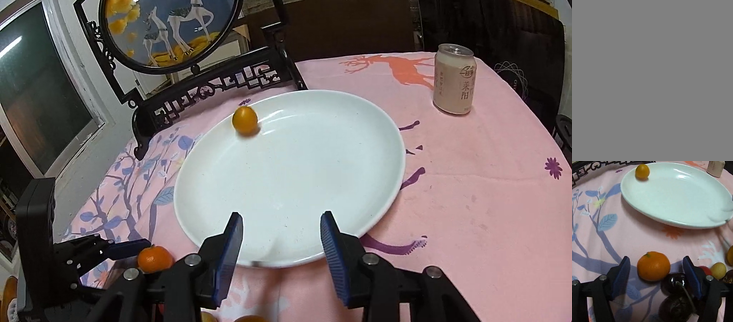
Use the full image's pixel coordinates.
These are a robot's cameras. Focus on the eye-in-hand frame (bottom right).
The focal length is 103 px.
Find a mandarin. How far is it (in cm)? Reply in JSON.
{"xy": [653, 266], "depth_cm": 10.2}
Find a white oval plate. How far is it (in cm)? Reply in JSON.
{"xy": [681, 205], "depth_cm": 19.5}
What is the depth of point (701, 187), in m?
0.245
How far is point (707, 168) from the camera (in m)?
0.326
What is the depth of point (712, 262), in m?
0.135
